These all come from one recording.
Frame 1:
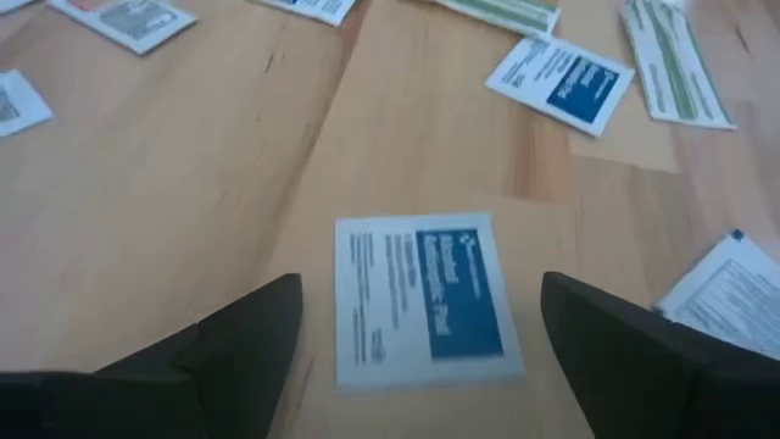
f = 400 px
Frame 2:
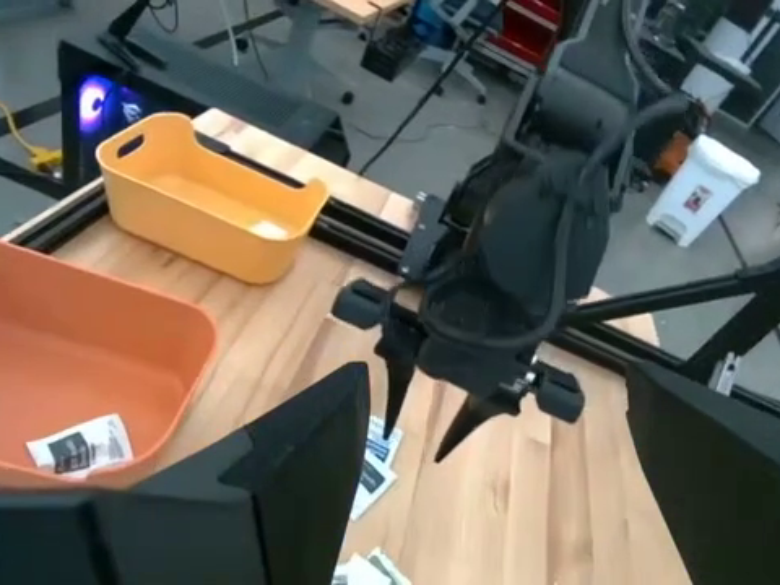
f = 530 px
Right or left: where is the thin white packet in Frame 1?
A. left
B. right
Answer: B
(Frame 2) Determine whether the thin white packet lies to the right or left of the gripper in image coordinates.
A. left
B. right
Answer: A
